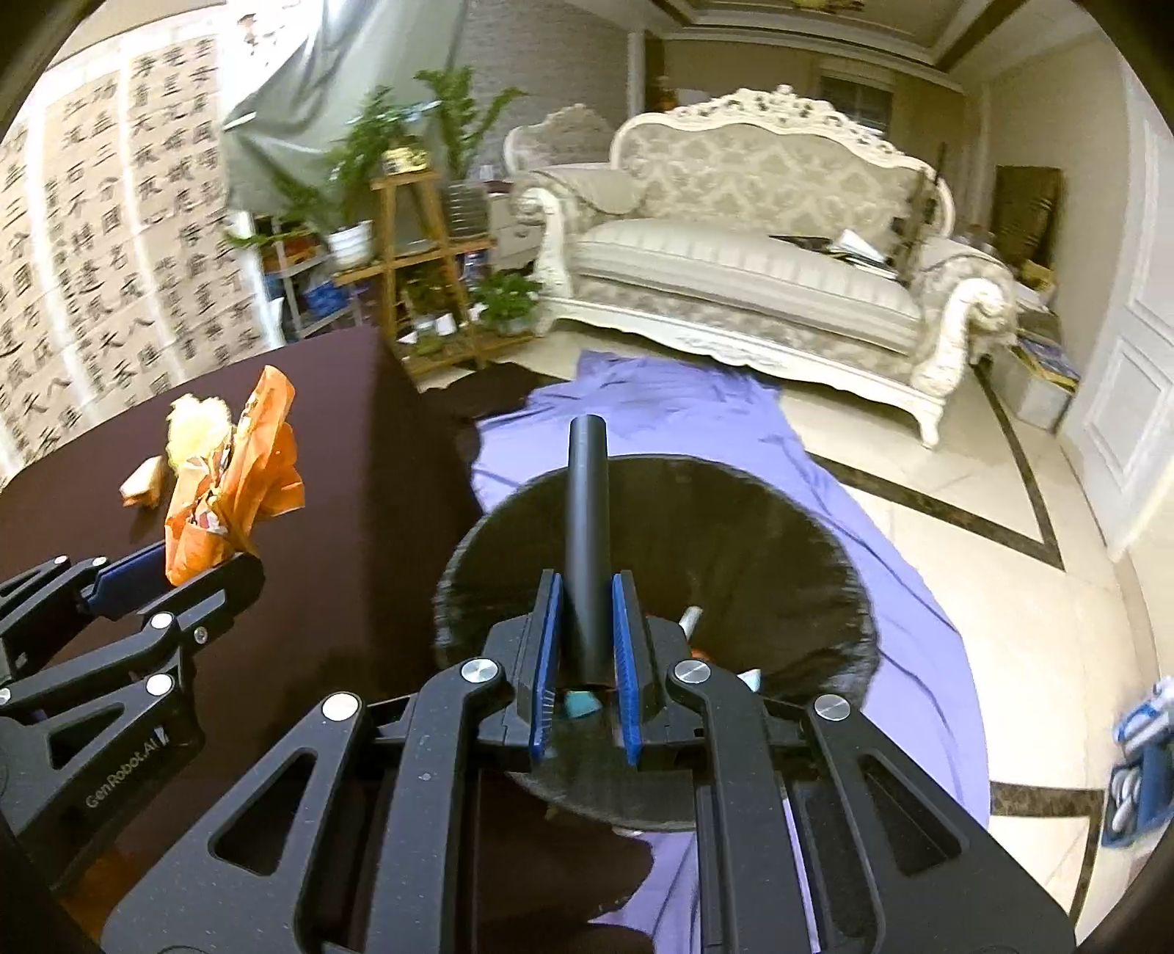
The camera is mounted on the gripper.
which one is more distant the black tube or the black-lined trash bin
Answer:
black-lined trash bin
How wide is the black tube, so I know how far to open the claw? Measure in mm. Number only.
Answer:
13
